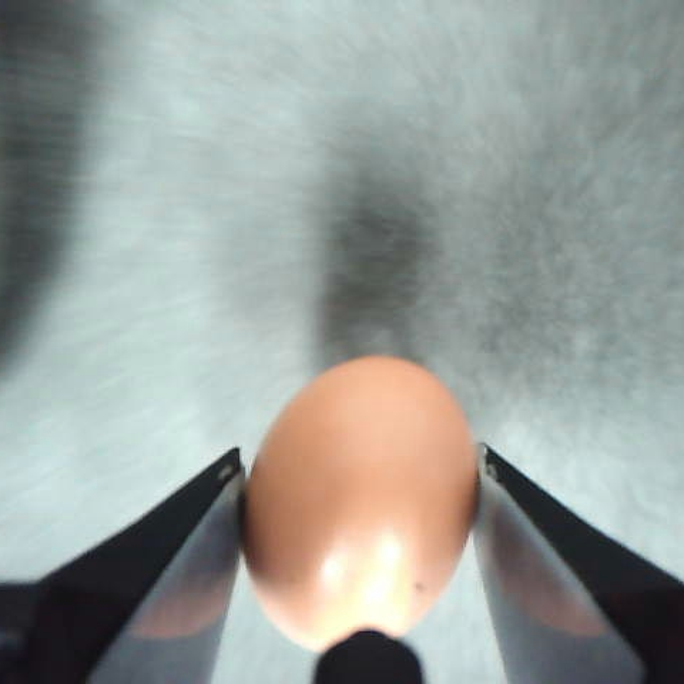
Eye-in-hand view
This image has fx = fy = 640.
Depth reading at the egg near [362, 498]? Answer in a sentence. In this image, the depth of the egg near [362, 498] is roughly 9.9 centimeters.
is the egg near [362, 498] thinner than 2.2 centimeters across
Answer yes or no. no
